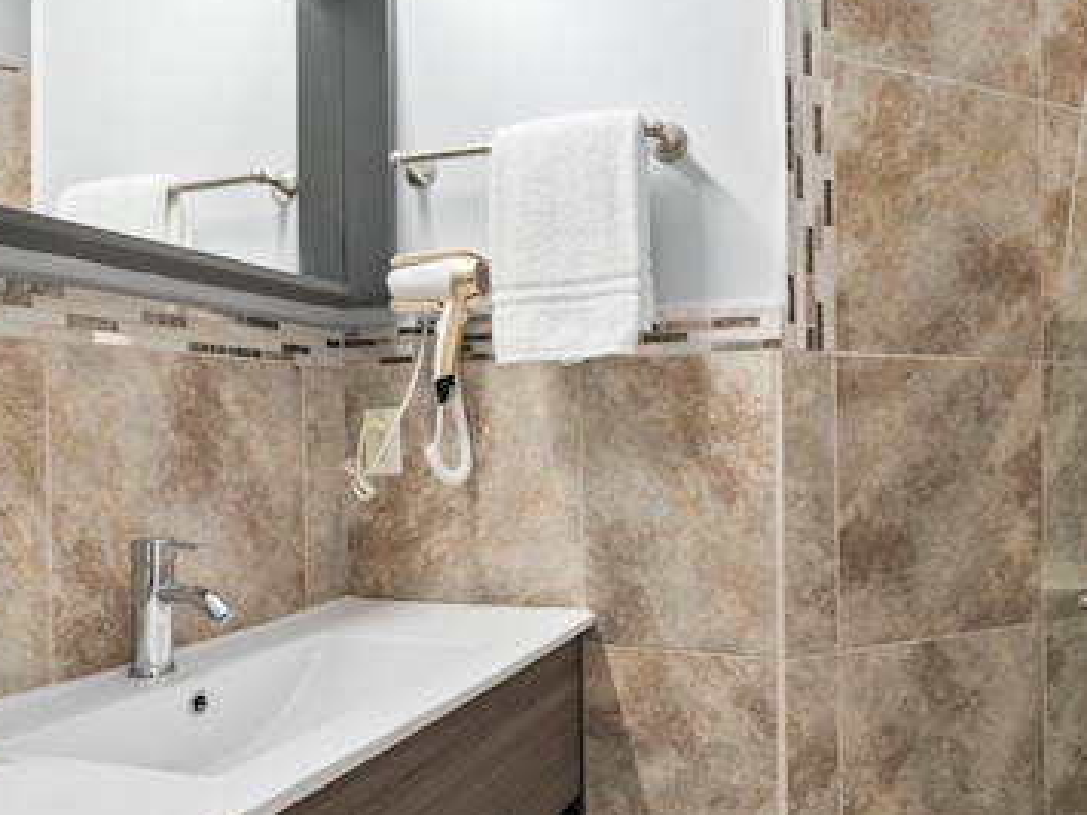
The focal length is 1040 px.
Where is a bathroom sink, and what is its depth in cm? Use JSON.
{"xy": [248, 700], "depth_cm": 139.2}
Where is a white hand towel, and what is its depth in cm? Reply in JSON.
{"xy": [569, 236], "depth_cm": 151.6}
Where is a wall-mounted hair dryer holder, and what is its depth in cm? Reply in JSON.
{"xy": [447, 315], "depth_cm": 157.4}
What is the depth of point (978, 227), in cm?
162.1
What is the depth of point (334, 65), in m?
1.722
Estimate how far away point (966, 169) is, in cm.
161.3
